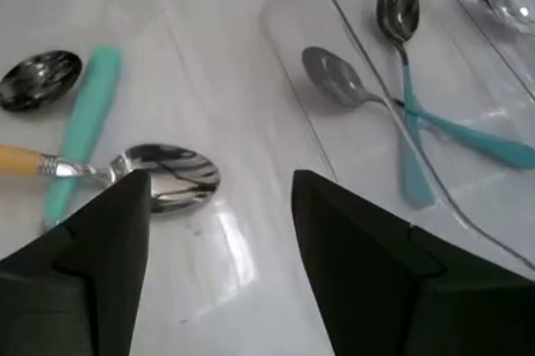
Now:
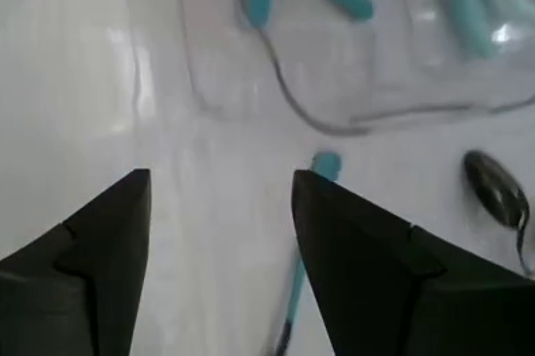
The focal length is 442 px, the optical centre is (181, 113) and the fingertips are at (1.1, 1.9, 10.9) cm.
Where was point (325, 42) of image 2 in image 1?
[502, 202]
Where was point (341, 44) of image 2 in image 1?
[519, 199]
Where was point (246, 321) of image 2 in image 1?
out of view
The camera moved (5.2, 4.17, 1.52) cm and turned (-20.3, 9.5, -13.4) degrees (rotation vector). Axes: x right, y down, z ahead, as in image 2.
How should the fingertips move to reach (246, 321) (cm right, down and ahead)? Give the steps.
In image 1: out of view, so can't triangulate
Estimated depth: about 27.6 cm
Right of the camera = (x - centre x) * depth / focal length = (246 - 181) * 27.6 / 442 = 4.1 cm
Down from the camera = (y - centre y) * depth / focal length = (321 - 113) * 27.6 / 442 = 13.0 cm
From the fingertips = (right, down, depth) - fingertips = (4.1, 13.0, 27.6) - (1.1, 1.9, 10.9) = (3.0, 11.1, 16.7) cm
If I closed now, would that point be between the fingertips? no
